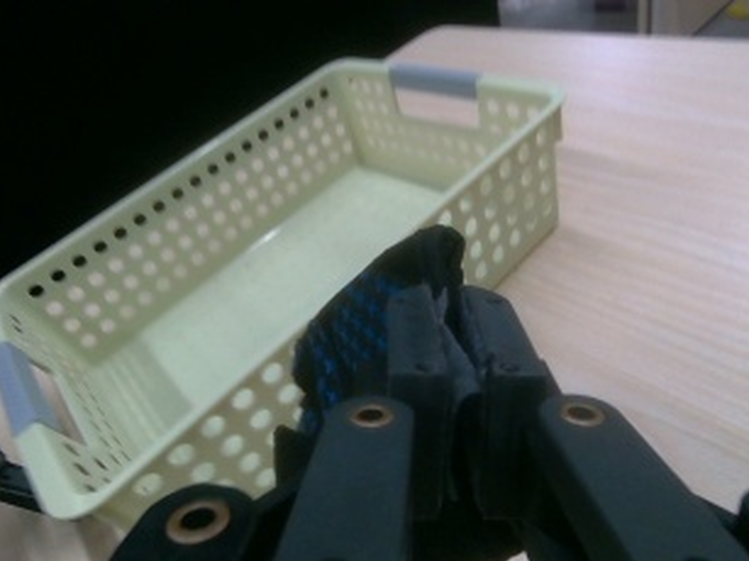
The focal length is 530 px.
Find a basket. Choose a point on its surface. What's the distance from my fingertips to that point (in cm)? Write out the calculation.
Where the fingertips would meet: at (436, 323), depth: about 11.2 cm
Basket: at (142, 325), depth: about 37.6 cm
Forward = object depth - fingertip depth = 37.6 - 11.2 = 26.4 cm
Right of the fingertips: about -18.8 cm
Down from the fingertips: about 1.7 cm
Straight-line distance = sqrt(forward^2 + right^2 + down^2) = sqrt(26.4^2 + (-18.8)^2 + 1.7^2) = 32.5 cm
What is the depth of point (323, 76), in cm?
39.9
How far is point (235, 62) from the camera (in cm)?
81.0
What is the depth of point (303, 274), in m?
0.368
